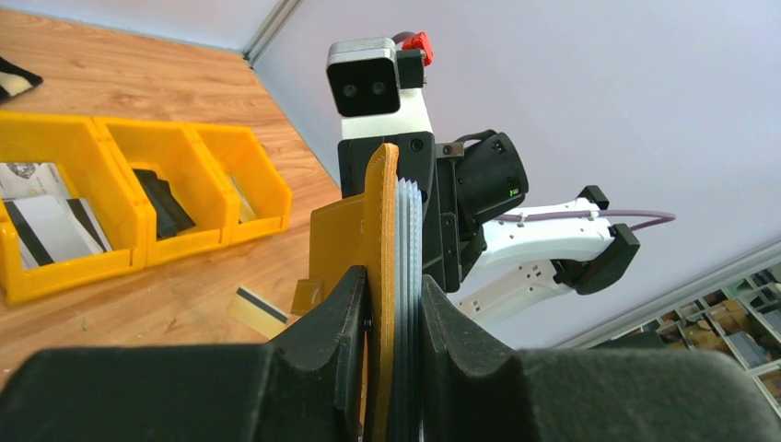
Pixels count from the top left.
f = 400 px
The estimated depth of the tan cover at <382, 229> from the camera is 12 centimetres.
